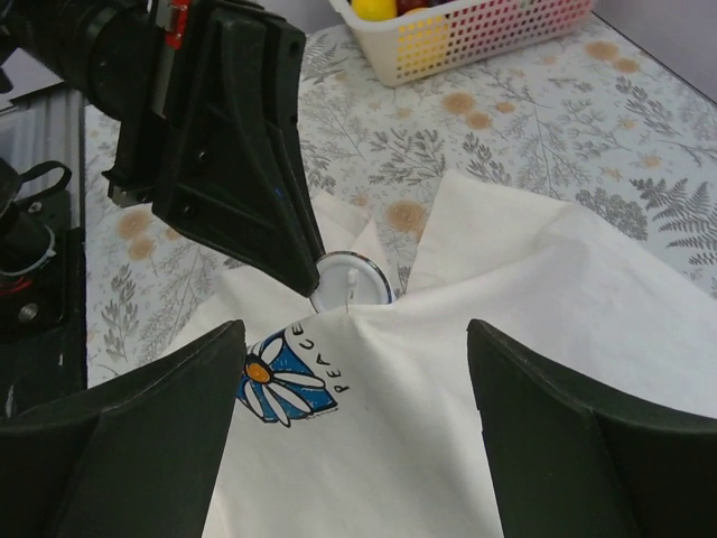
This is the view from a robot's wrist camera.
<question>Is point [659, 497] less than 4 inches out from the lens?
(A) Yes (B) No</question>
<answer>A</answer>
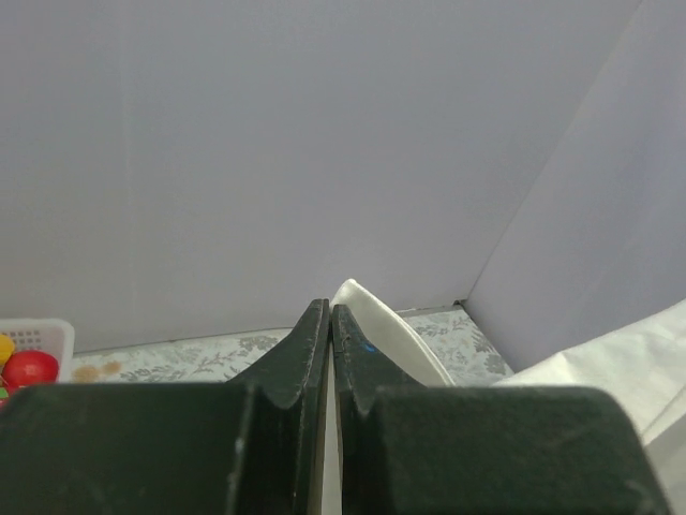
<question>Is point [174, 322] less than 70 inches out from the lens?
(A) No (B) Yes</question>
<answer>B</answer>
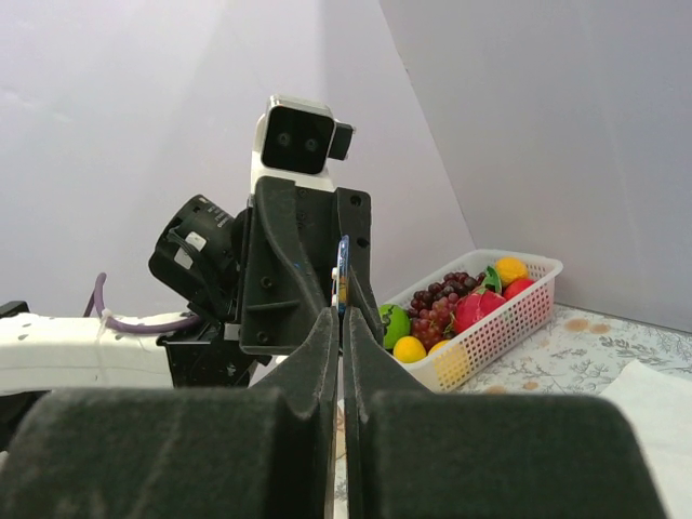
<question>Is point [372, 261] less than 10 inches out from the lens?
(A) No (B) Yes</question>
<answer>A</answer>
